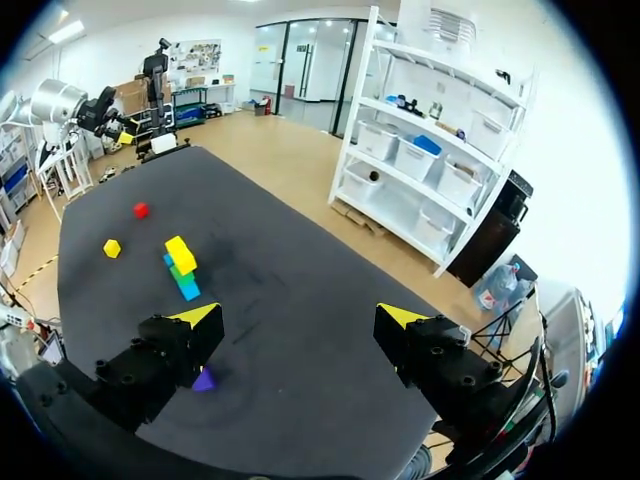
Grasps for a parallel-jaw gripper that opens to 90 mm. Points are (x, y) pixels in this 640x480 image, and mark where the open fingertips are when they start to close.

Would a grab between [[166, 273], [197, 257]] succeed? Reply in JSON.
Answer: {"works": true}

